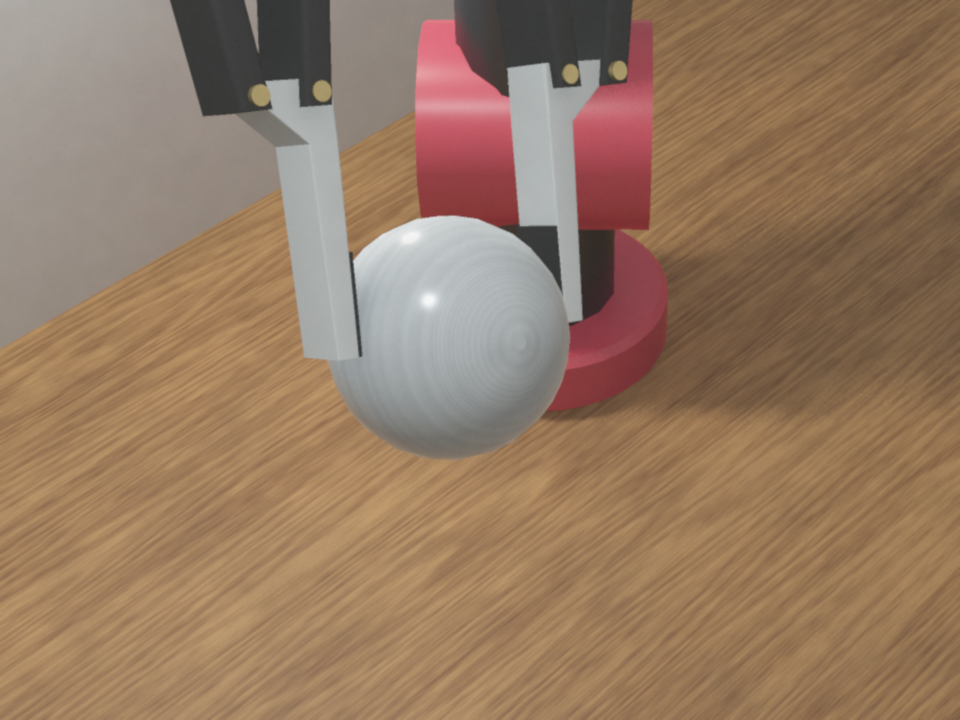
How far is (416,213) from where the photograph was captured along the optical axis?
3.614 ft

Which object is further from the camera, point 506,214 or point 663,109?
point 663,109

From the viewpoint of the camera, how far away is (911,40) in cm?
123.1

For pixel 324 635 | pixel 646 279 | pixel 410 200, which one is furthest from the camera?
pixel 410 200

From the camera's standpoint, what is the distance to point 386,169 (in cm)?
113.8

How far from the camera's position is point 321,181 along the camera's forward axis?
40.2cm

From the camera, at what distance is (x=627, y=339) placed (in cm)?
95.3

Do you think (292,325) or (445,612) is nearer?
(445,612)

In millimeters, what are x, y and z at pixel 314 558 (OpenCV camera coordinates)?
(-79, 95, 890)

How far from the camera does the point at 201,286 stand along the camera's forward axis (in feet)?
3.462

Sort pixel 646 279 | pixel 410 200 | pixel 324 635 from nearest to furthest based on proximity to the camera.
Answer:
pixel 324 635 → pixel 646 279 → pixel 410 200

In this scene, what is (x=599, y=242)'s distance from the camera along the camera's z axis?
940 mm

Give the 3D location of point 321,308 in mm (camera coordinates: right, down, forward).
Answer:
(-35, -11, 409)

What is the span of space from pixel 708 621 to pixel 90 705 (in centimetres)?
28.1

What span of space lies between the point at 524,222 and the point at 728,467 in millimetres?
497

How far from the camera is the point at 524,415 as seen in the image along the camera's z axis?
420mm

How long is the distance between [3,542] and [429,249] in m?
0.552

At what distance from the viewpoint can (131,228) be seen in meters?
1.051

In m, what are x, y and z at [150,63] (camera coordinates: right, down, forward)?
(-0.179, -0.161, 1.007)

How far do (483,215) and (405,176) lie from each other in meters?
0.234

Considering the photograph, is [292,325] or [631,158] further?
[292,325]

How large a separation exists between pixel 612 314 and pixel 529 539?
140 millimetres

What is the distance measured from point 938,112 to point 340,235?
83.2 centimetres
